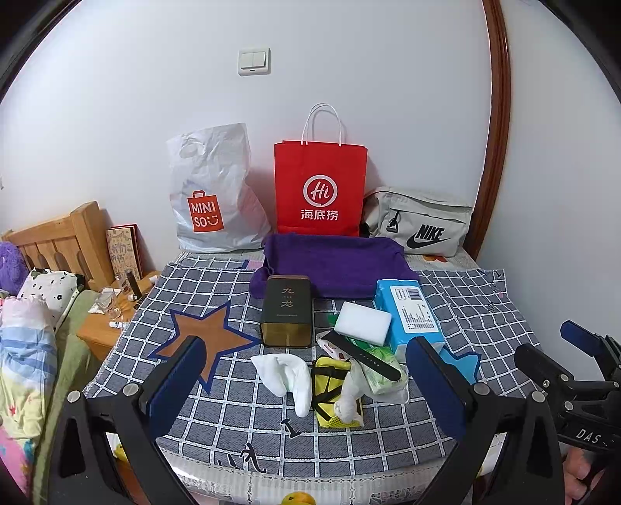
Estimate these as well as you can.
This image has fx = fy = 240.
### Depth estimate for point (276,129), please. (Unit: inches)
23.2 in

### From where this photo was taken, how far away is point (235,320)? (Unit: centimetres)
41.7 cm

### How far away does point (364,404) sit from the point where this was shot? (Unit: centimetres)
29.8 cm

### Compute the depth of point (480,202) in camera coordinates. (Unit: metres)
0.686 m

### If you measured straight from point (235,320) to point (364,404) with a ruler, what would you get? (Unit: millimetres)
263 mm

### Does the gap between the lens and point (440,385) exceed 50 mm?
yes

